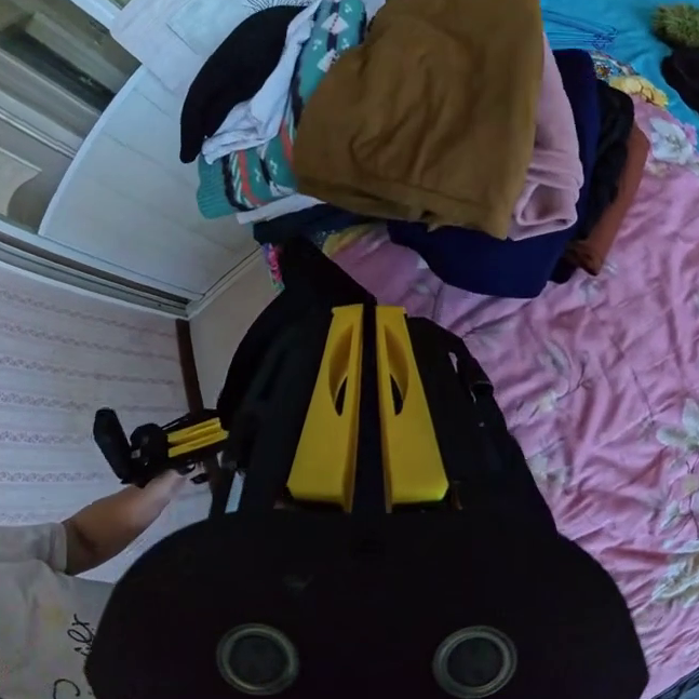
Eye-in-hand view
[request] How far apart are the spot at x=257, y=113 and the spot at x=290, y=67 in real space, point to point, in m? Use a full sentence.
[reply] The vector from the spot at x=257, y=113 to the spot at x=290, y=67 has a length of 0.052m.
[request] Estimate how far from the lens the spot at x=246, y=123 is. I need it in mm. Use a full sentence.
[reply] The z-distance from the camera to the spot at x=246, y=123 is 221mm.
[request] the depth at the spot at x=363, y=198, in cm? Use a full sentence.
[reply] The z-distance from the camera to the spot at x=363, y=198 is 20.4cm.
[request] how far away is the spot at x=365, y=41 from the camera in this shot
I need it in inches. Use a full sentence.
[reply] The range from the camera to the spot at x=365, y=41 is 6.5in.
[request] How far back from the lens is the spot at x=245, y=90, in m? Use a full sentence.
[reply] The distance from the camera to the spot at x=245, y=90 is 0.206m.
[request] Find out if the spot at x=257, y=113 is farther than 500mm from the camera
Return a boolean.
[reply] false
